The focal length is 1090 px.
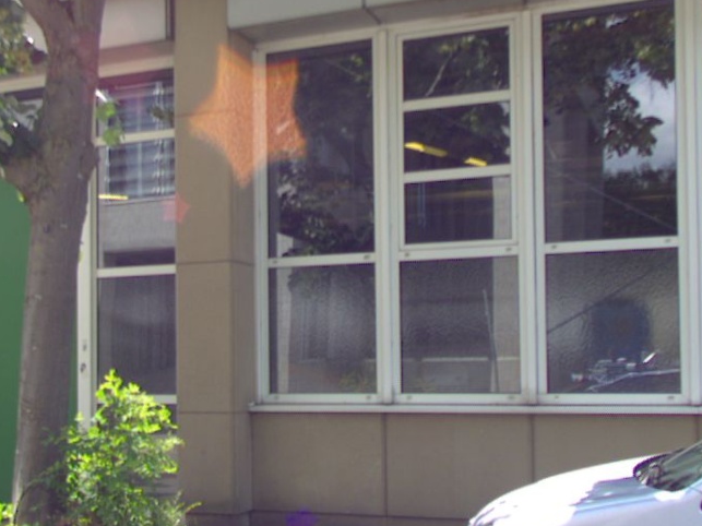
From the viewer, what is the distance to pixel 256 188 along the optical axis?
372 inches

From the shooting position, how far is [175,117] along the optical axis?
9296 millimetres

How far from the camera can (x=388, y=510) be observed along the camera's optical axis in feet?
28.7

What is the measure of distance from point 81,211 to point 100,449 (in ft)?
4.51

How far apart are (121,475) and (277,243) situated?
4.27 m

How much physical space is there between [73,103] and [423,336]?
12.3 feet

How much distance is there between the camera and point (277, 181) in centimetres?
984

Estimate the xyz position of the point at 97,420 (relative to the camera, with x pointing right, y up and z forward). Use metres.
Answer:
(-1.58, -0.95, 6.61)

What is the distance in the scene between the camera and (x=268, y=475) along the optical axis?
9.09 m

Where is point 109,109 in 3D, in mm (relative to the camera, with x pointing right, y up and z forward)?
(-1537, 946, 6860)

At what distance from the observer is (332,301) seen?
926 centimetres

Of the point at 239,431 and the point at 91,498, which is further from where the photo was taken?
the point at 239,431

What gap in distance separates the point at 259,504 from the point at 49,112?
13.4 ft

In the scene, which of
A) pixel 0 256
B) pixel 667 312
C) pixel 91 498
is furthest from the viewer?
pixel 0 256

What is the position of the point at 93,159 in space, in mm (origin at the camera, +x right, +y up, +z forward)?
(-1515, 588, 6327)

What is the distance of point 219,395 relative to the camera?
8914mm

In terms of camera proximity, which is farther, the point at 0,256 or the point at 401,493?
the point at 0,256

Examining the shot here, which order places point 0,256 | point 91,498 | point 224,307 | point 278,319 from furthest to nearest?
1. point 0,256
2. point 278,319
3. point 224,307
4. point 91,498

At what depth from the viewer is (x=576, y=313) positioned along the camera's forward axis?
339 inches

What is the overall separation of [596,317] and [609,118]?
5.01 metres

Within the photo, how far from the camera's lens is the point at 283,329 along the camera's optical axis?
950 centimetres

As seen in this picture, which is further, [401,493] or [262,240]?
[262,240]

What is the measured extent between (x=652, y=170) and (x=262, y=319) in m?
17.7
